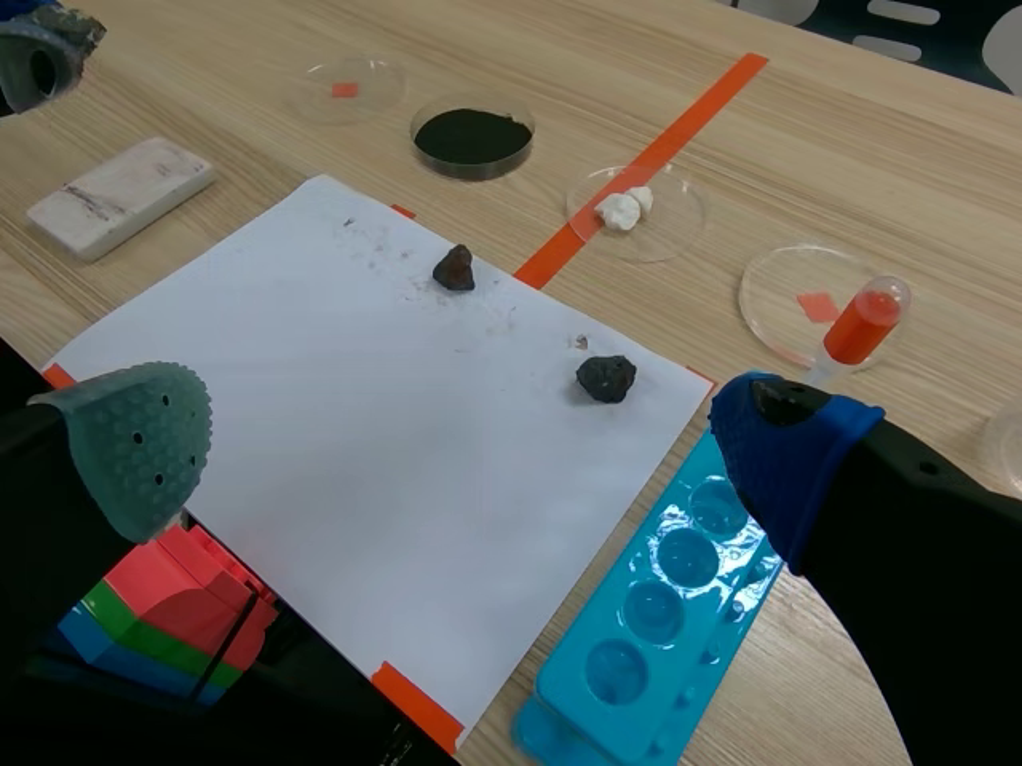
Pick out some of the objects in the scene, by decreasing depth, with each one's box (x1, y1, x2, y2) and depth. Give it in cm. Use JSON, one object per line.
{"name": "clear petri dish", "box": [287, 56, 406, 124], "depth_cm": 49.8}
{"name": "petri dish with black powder", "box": [410, 93, 535, 180], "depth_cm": 45.1}
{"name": "clear petri dish", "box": [565, 164, 707, 263], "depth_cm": 40.7}
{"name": "white chunk", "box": [626, 187, 653, 219], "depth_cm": 40.1}
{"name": "white chunk", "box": [594, 193, 642, 231], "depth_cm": 39.3}
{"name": "clear petri dish", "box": [739, 244, 905, 370], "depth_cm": 36.6}
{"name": "dark rock", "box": [433, 244, 474, 292], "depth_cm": 36.3}
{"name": "dark rock", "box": [576, 356, 637, 404], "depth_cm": 31.9}
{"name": "white paper sheet", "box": [56, 177, 709, 737], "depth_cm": 30.8}
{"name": "orange-capped tube", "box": [824, 276, 912, 365], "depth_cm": 28.1}

